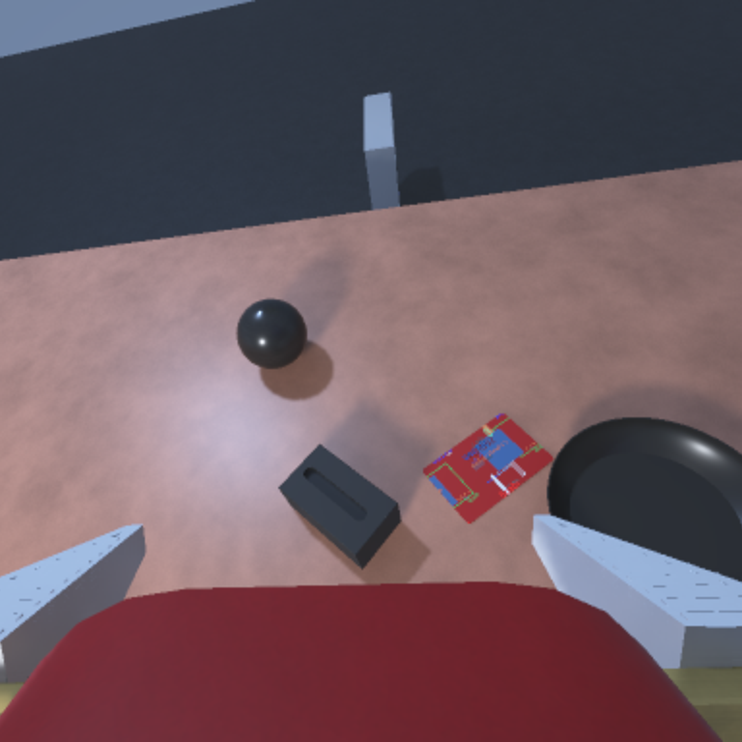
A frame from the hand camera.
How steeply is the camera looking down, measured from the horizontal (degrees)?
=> 53
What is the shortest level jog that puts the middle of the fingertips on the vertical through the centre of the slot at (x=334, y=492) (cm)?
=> 10.1
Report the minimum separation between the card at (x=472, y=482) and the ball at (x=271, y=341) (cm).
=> 15.4
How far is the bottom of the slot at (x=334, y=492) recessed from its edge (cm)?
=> 0.5
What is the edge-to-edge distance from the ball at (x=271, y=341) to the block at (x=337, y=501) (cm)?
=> 9.9
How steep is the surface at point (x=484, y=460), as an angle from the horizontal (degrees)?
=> 0
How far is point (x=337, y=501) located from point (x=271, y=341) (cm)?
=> 15.4
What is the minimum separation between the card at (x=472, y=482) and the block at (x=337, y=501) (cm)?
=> 3.7
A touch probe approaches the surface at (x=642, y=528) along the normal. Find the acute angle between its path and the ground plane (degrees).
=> 90
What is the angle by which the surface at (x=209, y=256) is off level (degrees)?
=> 0
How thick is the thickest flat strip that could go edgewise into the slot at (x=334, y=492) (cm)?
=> 1.0
